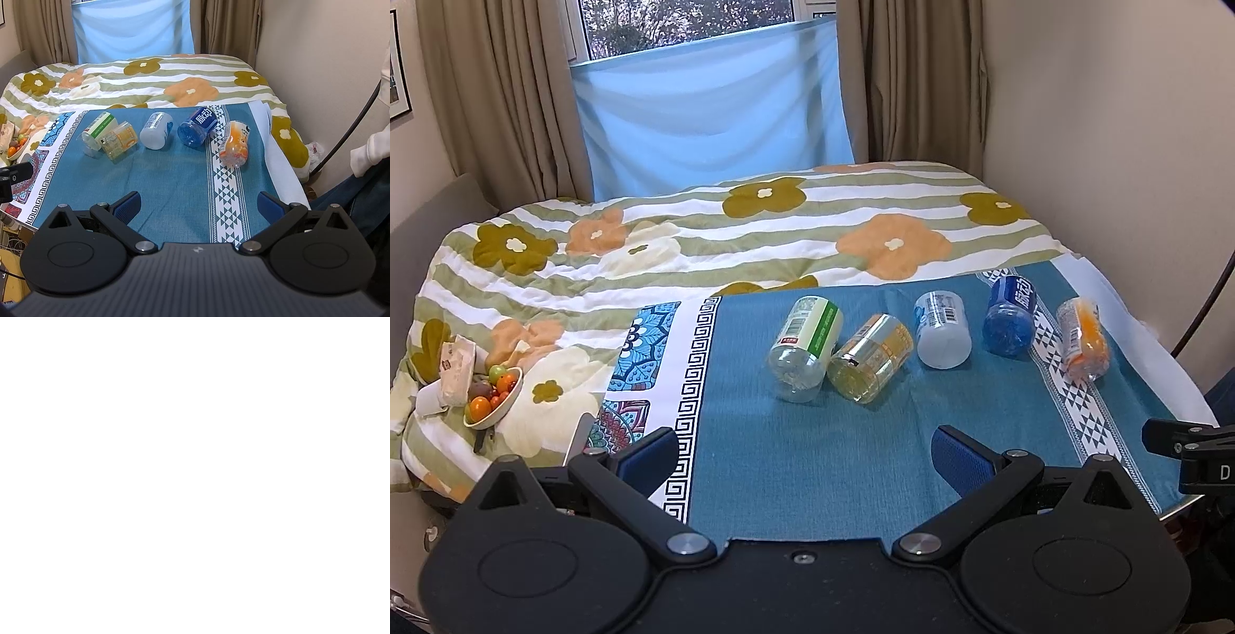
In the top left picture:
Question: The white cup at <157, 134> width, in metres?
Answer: Approximately 0.059 metres.

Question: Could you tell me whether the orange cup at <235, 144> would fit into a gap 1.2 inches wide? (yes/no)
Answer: no

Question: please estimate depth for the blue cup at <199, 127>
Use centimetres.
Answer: Around 38.8 centimetres.

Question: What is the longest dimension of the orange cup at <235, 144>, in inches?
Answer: Maybe 3.9 inches.

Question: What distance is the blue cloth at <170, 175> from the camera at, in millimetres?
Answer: Approximately 372 millimetres.

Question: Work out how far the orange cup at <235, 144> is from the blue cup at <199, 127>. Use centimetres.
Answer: Straight line: 8.7 centimetres.

